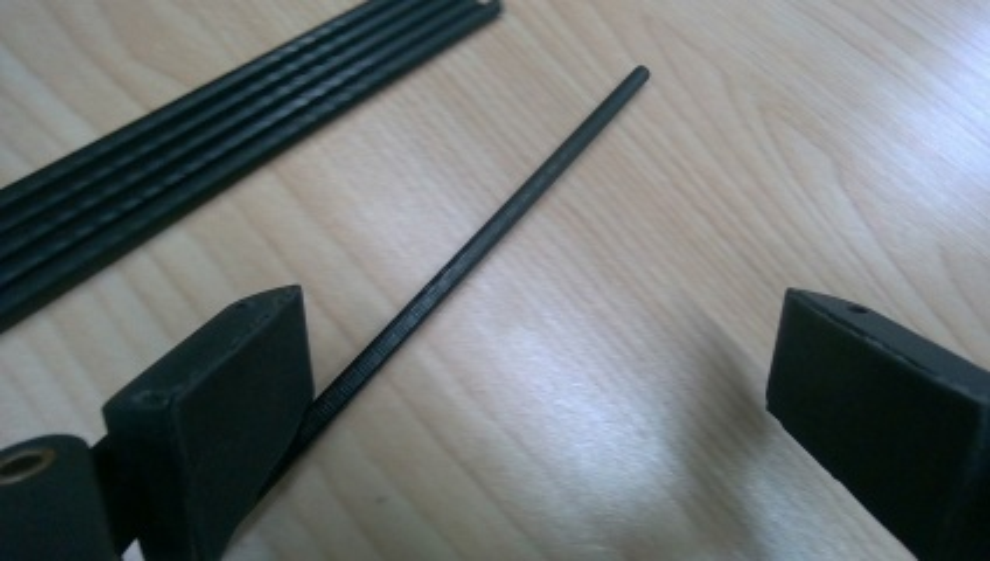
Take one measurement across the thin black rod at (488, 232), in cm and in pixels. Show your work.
Physical size ≈ 11.9 cm
Opposite edges: (291, 444), (642, 68)
Size in pixels = √((642 − 291)² + (444 − 68)²) = 514 px
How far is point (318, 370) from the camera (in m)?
0.099
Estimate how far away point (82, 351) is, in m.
0.097
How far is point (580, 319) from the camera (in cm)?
10.6
